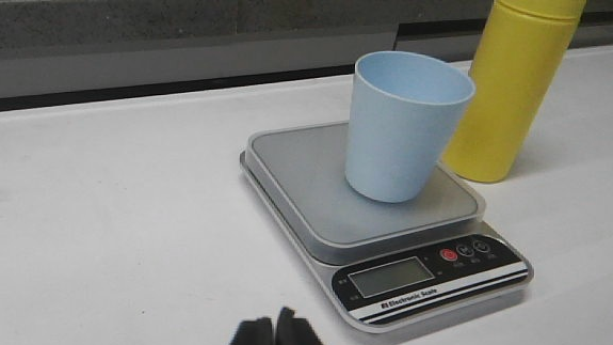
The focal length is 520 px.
1. To narrow the gap between the yellow bottle at pixel (526, 37) and the cup by nudging only the cup, which side of the cup do you touch, right or left, in the camera's view?
left
2. Suppose an object were set at the exact midpoint of the cup and the yellow bottle at pixel (526, 37). Would it show up left of the cup in the image?
no
3. Which side of the photo, top or bottom, should a crop start from so that the yellow bottle at pixel (526, 37) disappears before the cup?
top
